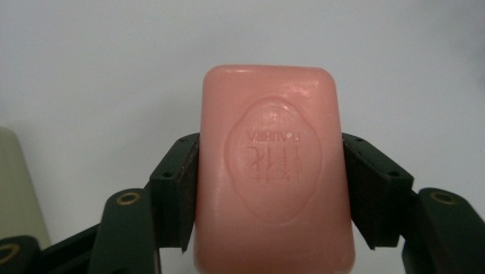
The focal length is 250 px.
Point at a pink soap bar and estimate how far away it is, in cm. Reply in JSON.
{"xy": [273, 227], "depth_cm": 7.6}
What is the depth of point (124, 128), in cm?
17.0
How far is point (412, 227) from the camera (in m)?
0.066
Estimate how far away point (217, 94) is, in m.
0.086
